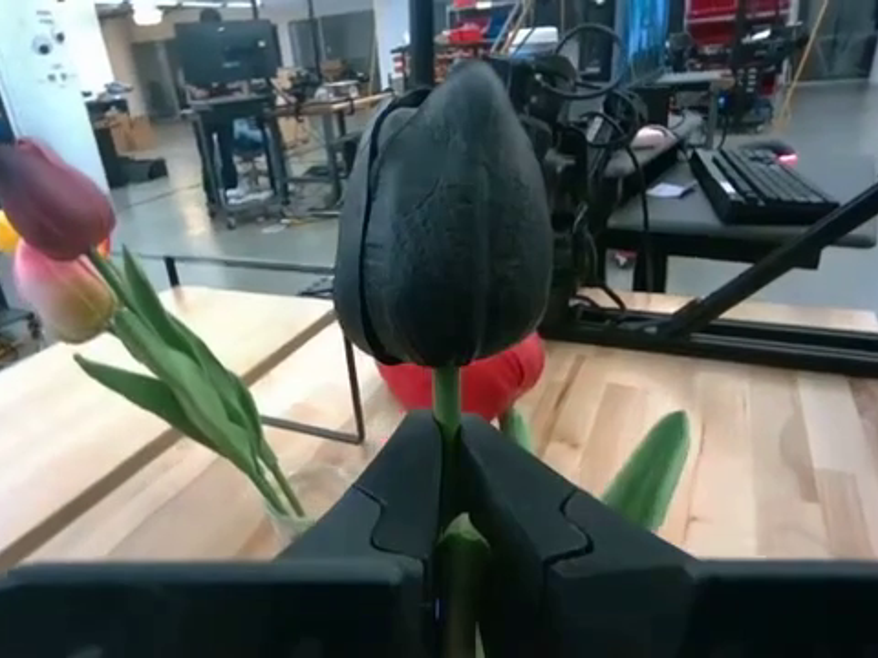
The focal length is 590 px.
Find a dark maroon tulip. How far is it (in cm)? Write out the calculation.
Location: (55, 203)
Opposite edges: (17, 231), (68, 164)
Span in the image = sqrt((68 - 17)^2 + (231 - 164)^2) = 84 px
Real span: about 3.0 cm
Distance from the camera = focal length * real span / span in the image = 590 * 3.0 / 84 = 21.1 cm
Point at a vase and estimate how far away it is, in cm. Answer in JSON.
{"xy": [321, 481], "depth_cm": 54.7}
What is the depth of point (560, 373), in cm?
67.4
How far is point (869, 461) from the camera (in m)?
0.507
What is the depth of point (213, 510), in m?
0.514
